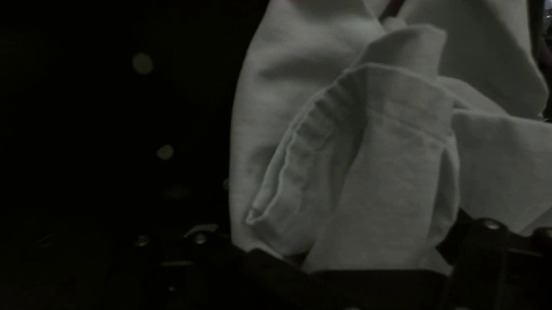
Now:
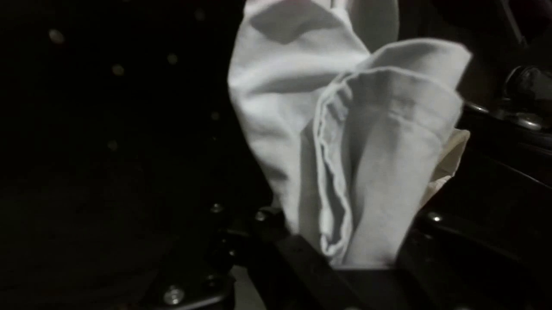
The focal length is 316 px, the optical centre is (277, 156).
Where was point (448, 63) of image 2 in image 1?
moved
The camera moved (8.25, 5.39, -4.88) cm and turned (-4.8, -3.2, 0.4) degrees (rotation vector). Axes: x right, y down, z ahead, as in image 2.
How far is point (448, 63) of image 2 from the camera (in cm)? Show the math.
In image 1: it moved, so can't triangulate
Estimated depth: about 11.2 cm
